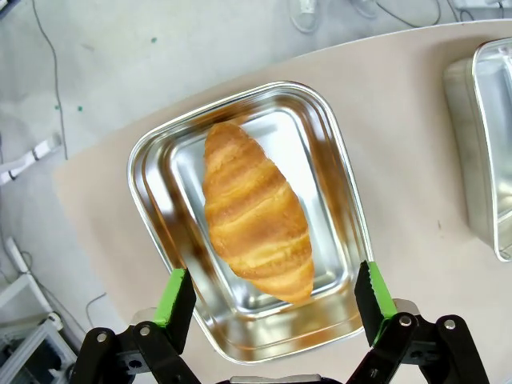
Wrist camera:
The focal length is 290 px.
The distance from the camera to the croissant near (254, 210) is eighteen centimetres.
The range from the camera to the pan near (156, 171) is nineteen centimetres.
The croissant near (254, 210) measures six centimetres across.
